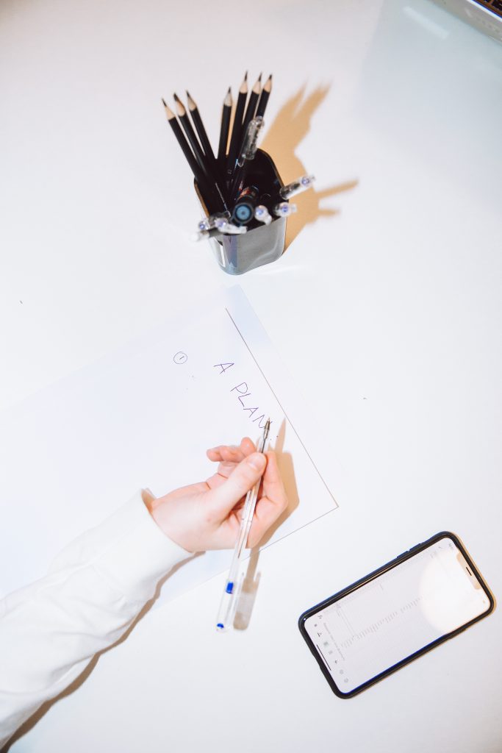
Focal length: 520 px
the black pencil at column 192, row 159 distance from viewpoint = 33.6 cm.
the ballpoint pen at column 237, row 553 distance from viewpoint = 35.8 cm.
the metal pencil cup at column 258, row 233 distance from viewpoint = 36.3 cm.
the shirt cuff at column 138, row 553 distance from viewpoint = 36.0 cm.
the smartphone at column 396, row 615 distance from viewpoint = 37.9 cm.
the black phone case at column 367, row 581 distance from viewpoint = 38.0 cm.
